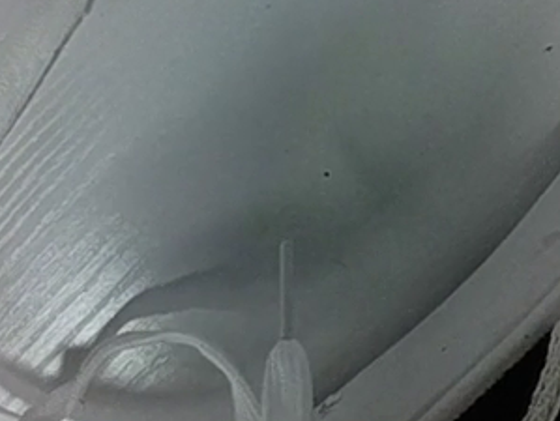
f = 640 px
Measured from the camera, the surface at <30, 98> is 12.6 centimeters away.
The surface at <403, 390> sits 11.8 centimeters from the camera.
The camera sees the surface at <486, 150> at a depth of 13.4 centimeters.
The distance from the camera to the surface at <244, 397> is 14.1 centimeters.
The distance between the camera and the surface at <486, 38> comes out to 12.9 centimeters.
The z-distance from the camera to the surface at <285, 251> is 13.5 centimeters.
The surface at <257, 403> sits 14.1 centimeters from the camera.
